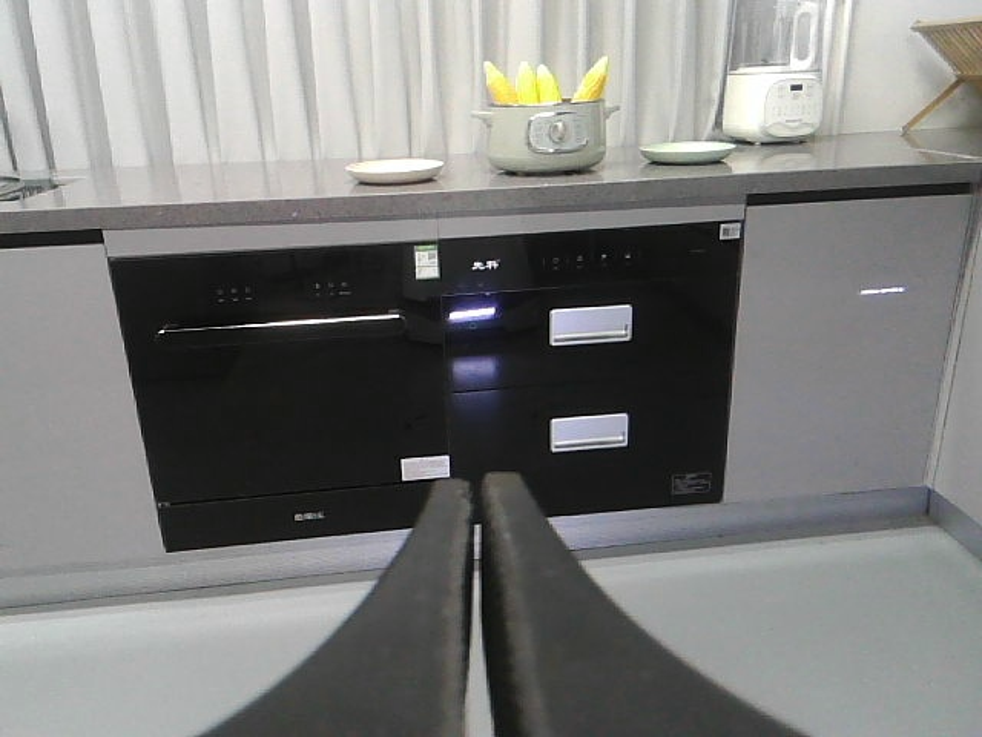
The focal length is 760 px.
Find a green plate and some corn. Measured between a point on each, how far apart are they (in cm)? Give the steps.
Green plate: pixel (686, 151), depth ≈ 158.6 cm
Corn: pixel (536, 80), depth ≈ 164.2 cm
Difference across the image ≈ 34.9 cm
Depth difference = 164.2 - 158.6 = 5.6 cm
Total distance = √(difference across the image² + depth difference²) = √(34.9² + 5.6²) = 35.3 cm
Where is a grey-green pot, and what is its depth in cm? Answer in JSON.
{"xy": [539, 142], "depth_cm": 145.1}
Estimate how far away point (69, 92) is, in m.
1.858
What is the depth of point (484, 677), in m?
1.352
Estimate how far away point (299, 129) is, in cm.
192.3
